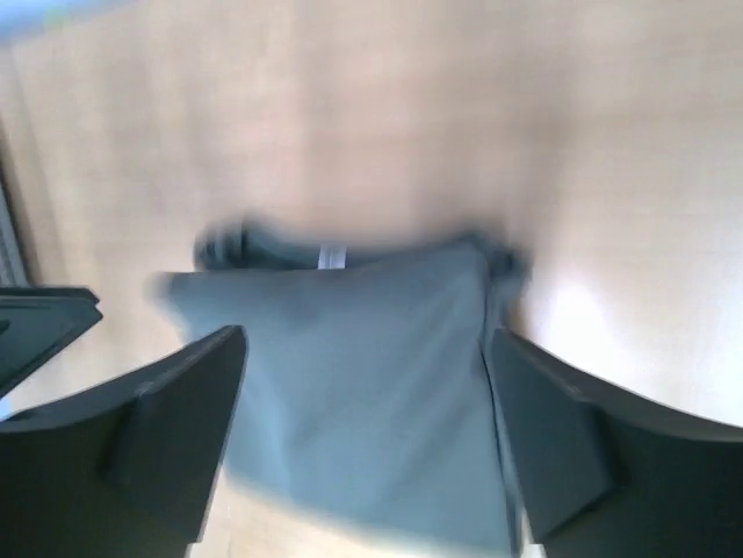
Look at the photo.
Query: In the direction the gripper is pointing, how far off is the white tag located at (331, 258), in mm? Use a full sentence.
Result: The gripper's remaining advance to be level with the white tag located at (331, 258) is 117 mm.
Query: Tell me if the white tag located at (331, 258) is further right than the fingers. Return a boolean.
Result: false
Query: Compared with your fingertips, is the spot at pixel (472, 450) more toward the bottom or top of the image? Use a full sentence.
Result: The spot at pixel (472, 450) is closer to the bottom edge than the fingertips.
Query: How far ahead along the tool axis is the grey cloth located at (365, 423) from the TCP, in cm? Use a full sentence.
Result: The forward offset of the grey cloth located at (365, 423) from the gripper's fingertips along the gripper's axis is 2.8 cm.
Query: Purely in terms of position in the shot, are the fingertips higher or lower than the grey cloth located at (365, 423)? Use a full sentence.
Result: In the shot, the fingertips appear higher than the grey cloth located at (365, 423).
